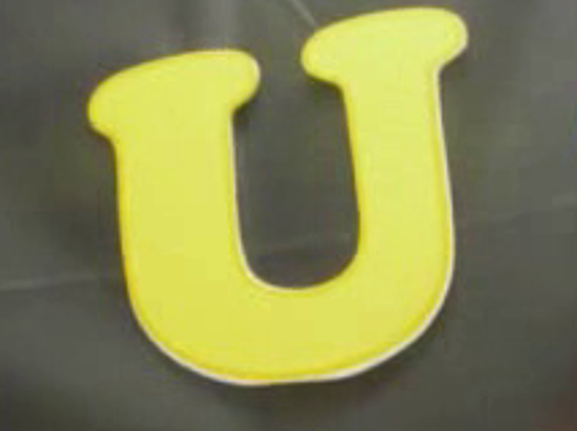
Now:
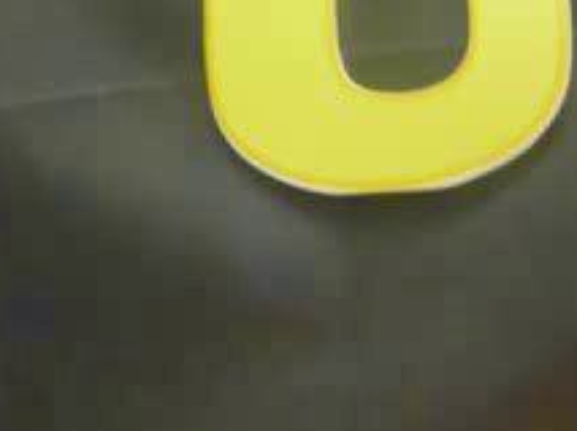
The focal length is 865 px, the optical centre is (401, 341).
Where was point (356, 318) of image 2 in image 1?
out of view
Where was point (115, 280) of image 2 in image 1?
out of view
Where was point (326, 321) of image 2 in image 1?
out of view
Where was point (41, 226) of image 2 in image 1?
out of view
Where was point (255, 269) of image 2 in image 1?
out of view
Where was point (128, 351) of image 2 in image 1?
out of view
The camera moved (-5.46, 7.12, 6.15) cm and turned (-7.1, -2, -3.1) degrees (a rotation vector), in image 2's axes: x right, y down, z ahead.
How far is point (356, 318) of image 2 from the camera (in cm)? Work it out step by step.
Same point in image 1: out of view, so can't triangulate
Depth by eye ≈ 67.9 cm
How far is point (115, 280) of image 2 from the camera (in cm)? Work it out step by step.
Same point in image 1: out of view, so can't triangulate
Depth by eye ≈ 71.8 cm
